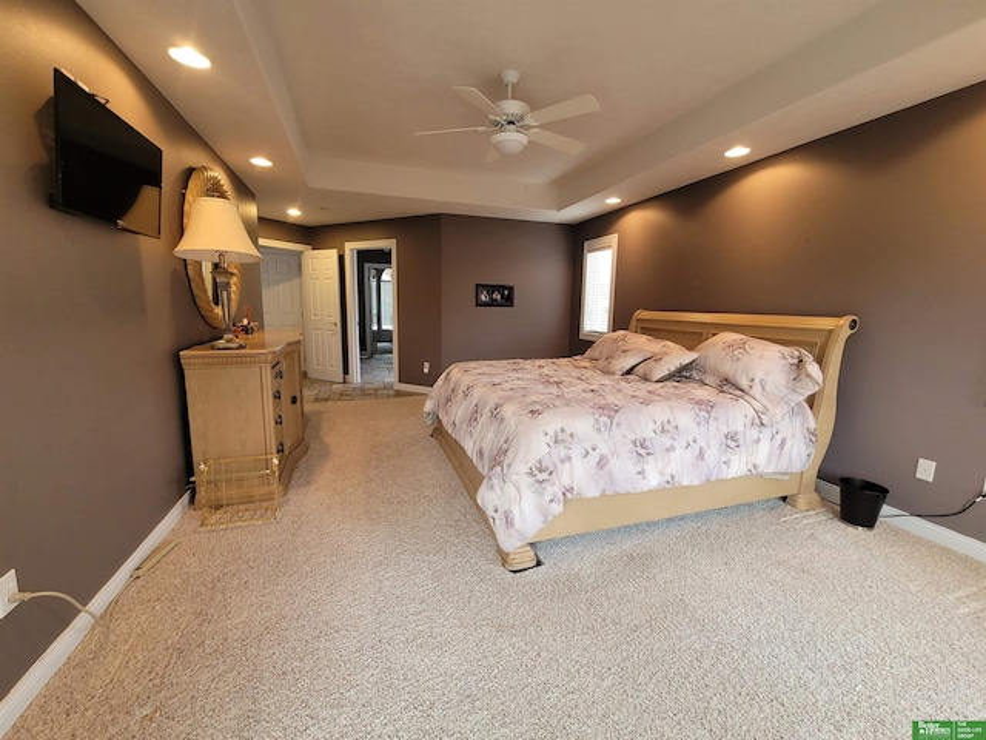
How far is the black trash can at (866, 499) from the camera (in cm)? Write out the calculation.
Endpoints: (863, 479), (863, 528)
Real size ≈ 28.5 cm
Size in pixels = 528 - 479 = 49 px
Focal length ≈ 410 px
Depth = focal length · real size / size in pixels = 410 · 28.5 / 49 = 238.5 cm
